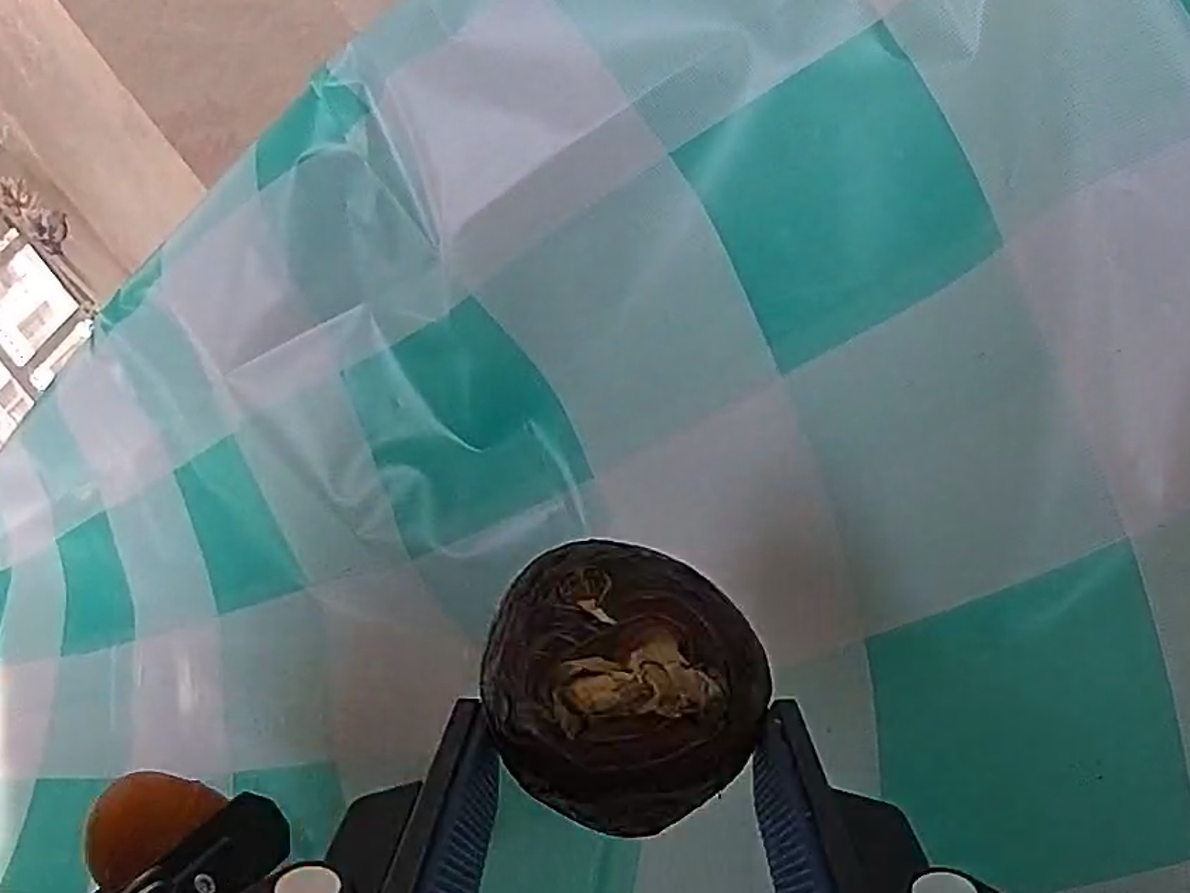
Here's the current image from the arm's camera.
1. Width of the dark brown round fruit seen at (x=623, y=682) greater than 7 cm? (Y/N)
N
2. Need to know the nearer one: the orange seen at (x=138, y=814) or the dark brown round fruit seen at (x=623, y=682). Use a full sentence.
The nearer to the camera, of the orange seen at (x=138, y=814) and the dark brown round fruit seen at (x=623, y=682), is the dark brown round fruit.
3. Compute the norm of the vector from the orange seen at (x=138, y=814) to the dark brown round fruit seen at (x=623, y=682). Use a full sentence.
The distance from the orange seen at (x=138, y=814) to the dark brown round fruit seen at (x=623, y=682) is 14.6 cm.
